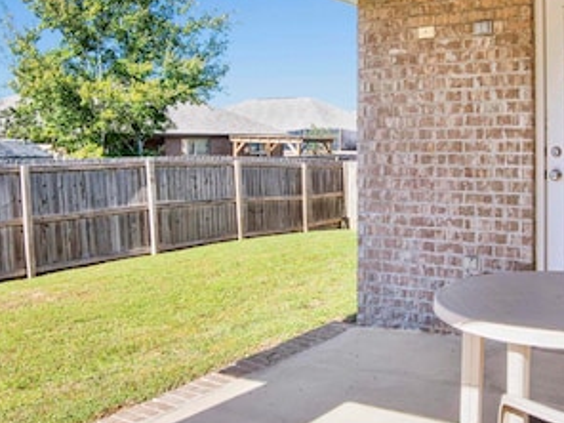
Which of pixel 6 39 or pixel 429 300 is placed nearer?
pixel 429 300

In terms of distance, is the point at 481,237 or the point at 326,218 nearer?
the point at 481,237

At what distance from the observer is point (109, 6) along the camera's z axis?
15517 mm

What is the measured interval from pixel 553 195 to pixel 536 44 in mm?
1025

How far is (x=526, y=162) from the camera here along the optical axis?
455 cm

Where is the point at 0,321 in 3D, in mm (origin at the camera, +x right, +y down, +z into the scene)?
(-2335, 893, 6431)

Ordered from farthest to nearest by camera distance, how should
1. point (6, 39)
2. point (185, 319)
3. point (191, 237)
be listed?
point (6, 39) > point (191, 237) > point (185, 319)

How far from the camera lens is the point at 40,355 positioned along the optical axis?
529cm

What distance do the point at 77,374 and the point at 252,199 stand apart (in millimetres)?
6775

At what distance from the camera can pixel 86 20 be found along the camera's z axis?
15.4m

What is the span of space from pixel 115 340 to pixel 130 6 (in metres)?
11.7

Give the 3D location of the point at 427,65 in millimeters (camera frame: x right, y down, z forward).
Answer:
(1068, -1068, 4988)

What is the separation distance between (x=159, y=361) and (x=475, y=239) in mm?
2270

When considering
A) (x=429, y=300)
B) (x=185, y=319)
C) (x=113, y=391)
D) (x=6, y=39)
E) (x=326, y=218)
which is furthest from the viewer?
(x=6, y=39)

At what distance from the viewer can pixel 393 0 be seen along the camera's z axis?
513 centimetres

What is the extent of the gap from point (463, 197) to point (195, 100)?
1204cm

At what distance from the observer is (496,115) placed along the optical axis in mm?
4674

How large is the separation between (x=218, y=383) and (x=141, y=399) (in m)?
0.41

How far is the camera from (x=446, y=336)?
16.0ft

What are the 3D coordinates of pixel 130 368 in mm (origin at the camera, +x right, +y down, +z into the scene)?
(-933, 974, 4740)

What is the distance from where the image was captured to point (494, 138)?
4693mm

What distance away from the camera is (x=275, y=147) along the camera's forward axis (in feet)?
71.2

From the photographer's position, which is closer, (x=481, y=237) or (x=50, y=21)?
(x=481, y=237)
